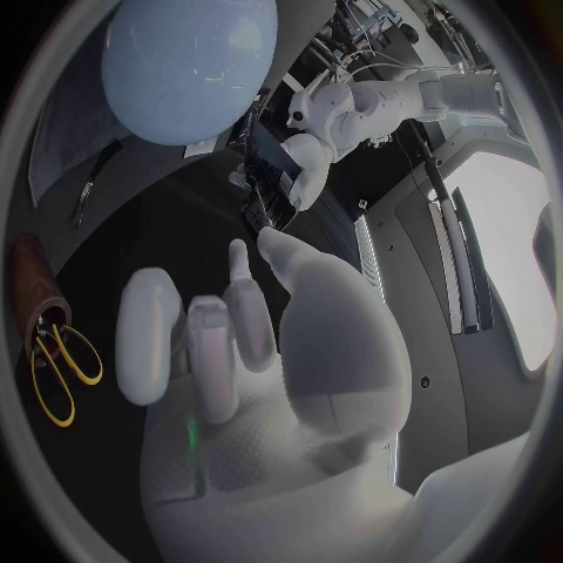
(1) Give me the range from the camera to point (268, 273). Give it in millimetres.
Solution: approx. 900 millimeters
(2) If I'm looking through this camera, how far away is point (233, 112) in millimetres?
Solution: approx. 108 millimeters
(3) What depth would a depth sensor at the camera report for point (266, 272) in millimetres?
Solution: approx. 899 millimeters
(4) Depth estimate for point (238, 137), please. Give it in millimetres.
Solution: approx. 481 millimeters
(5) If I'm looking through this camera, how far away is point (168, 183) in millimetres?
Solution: approx. 635 millimeters
